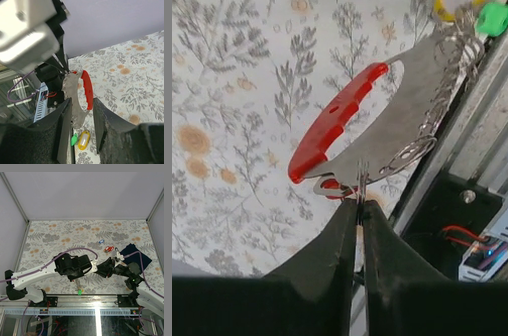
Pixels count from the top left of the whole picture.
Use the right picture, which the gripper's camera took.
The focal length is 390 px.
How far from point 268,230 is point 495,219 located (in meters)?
0.27

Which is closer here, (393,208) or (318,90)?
(318,90)

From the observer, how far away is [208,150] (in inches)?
17.54

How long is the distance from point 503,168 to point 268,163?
243 mm

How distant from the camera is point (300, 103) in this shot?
1.231 ft

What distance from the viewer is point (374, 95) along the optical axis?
0.35 meters

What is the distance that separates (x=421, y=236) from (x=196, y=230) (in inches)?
12.10

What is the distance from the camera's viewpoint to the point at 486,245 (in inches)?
16.81

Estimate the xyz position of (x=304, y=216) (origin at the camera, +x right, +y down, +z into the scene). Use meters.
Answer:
(-0.041, 0.057, 0.471)

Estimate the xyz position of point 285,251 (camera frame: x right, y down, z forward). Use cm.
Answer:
(-7.0, 10.9, 52.2)

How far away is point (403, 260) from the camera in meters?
0.09

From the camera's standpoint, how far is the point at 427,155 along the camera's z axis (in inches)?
15.06

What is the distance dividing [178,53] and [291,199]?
0.633ft

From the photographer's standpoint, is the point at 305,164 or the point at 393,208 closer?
the point at 305,164

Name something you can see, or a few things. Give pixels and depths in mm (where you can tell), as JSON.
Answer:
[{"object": "green tag", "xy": [495, 17], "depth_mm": 269}, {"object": "keyring", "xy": [396, 114]}]

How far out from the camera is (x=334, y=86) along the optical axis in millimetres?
355

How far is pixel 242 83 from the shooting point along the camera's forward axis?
0.38 metres

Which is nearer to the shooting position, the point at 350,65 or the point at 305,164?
the point at 305,164
